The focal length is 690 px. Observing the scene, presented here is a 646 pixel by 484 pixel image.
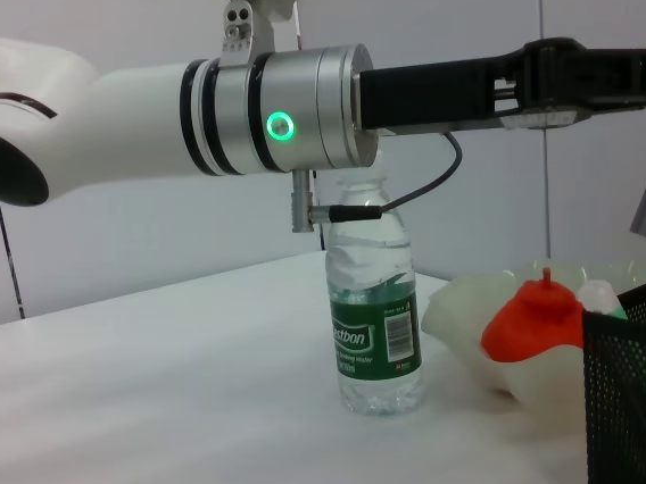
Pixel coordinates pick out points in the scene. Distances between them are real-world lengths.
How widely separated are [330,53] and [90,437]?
31.7 cm

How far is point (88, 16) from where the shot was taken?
80.7 cm

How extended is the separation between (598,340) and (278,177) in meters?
0.69

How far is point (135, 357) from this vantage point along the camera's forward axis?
0.64m

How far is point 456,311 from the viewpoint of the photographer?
53.4cm

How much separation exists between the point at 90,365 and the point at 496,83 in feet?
1.52

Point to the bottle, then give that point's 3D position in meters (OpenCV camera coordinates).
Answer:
(374,320), at (0.034, 0.051, 0.446)

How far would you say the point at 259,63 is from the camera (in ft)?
1.15

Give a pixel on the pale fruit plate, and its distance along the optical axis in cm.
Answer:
[465, 320], 53.3 cm

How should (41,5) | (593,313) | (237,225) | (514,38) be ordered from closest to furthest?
(593,313) → (514,38) → (41,5) → (237,225)

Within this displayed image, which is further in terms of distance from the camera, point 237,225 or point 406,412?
point 237,225

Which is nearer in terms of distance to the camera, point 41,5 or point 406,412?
point 406,412

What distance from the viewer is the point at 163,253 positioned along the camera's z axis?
0.90 m

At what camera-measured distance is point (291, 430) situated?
0.46 metres

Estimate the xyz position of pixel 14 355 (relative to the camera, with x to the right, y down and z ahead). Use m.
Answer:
(-0.301, 0.111, 0.679)

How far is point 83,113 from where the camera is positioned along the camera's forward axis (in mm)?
368

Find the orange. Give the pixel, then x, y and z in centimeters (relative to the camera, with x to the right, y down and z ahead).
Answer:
(537, 323), at (14.5, 5.5, 46.6)

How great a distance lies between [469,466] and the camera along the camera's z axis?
397mm

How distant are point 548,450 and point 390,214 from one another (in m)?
0.17

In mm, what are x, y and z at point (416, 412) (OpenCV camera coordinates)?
(64, 117, 468)
